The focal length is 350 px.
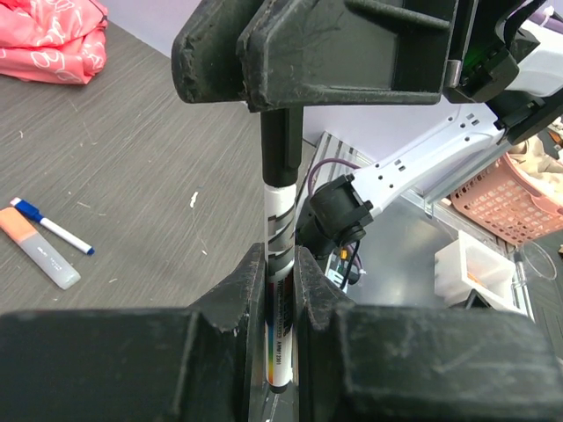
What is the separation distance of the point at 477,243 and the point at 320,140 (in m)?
0.385

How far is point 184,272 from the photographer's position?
0.465m

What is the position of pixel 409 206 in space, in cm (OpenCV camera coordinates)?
(28.9, -1.4, 77.9)

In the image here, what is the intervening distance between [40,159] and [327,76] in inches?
20.14

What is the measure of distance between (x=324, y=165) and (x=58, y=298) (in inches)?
20.28

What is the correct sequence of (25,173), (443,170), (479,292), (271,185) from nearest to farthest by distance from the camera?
(271,185)
(25,173)
(479,292)
(443,170)

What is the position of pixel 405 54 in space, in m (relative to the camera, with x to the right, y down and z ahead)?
(0.040, -0.051, 0.110)

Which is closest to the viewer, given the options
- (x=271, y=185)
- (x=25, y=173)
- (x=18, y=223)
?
(x=271, y=185)

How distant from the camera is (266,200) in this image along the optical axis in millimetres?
107

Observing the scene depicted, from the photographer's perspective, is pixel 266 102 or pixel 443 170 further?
pixel 443 170

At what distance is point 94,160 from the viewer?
497 millimetres

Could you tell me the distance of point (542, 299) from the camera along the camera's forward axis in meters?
0.804

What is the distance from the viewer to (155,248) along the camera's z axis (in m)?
0.466

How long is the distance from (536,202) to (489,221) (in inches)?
4.47

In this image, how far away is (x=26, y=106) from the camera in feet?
1.625

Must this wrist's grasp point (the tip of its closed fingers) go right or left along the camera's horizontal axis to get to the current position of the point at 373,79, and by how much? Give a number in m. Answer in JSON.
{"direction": "right", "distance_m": 0.029}

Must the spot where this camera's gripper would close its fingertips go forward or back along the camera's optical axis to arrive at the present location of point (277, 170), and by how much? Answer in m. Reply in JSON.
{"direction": "back", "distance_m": 0.049}

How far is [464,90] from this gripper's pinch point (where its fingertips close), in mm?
182

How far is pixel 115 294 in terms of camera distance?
412 millimetres

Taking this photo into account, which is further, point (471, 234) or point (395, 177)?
point (471, 234)

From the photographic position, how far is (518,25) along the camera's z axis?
0.766ft

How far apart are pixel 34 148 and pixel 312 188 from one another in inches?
17.62

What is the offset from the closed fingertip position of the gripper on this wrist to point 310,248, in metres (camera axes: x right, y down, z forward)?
(0.047, 0.040, 0.396)

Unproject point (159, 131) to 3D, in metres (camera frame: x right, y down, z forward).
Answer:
(-0.206, -0.137, 0.580)

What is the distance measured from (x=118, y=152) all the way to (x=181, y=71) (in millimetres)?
508

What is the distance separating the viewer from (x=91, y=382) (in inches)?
1.19
